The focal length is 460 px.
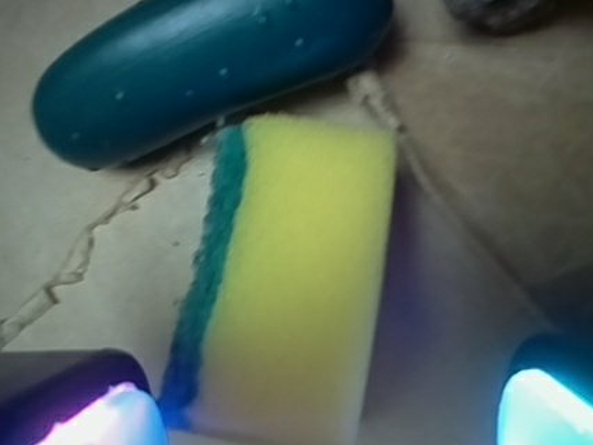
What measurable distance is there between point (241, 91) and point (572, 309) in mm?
77

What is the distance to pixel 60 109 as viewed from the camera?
0.269 ft

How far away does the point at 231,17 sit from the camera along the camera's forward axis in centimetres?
7.4

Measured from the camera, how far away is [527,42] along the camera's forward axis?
8.9 centimetres

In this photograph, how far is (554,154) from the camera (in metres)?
0.089

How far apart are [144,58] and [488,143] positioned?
6.6 centimetres

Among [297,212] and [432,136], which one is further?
[432,136]

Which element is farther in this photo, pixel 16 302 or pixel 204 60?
pixel 16 302

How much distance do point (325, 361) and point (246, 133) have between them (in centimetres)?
3.5

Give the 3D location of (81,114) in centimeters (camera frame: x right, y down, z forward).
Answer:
(-3.8, -1.9, 8.1)

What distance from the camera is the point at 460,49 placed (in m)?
0.091

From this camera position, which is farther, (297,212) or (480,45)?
(480,45)

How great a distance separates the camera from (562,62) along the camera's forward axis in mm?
88

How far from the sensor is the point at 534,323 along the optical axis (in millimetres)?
90

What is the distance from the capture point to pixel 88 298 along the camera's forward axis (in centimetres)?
10.4

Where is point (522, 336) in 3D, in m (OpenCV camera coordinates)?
(0.046, 0.023, 0.091)

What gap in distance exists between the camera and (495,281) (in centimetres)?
9.1

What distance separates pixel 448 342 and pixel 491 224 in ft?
0.083

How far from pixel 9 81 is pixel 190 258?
6.1 centimetres

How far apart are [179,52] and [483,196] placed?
0.206ft

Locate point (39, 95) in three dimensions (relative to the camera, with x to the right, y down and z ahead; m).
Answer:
(-0.047, -0.023, 0.084)
